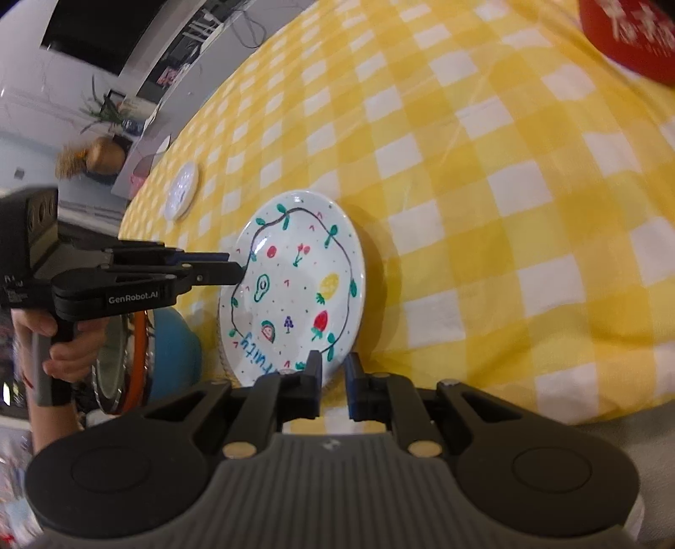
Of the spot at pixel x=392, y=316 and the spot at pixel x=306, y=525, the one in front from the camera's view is the spot at pixel x=306, y=525.
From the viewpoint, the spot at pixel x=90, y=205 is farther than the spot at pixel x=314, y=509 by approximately 82.3 in.
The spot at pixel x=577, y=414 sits 3.9 in from the camera.
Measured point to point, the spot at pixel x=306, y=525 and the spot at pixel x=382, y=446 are 1.0 in apart.
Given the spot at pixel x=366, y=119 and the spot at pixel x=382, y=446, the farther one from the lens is the spot at pixel x=366, y=119.
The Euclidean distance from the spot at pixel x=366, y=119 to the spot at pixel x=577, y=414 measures 9.2 in.
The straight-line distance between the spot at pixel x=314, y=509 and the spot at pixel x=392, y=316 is 5.4 in.
